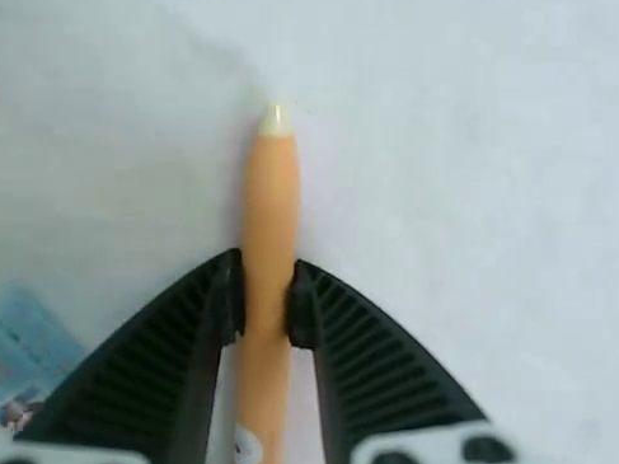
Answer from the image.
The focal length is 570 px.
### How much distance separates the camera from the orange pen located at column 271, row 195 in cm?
12.4 cm

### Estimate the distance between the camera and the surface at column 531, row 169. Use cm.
12.6 cm

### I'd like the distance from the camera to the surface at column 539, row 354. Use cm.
14.2 cm

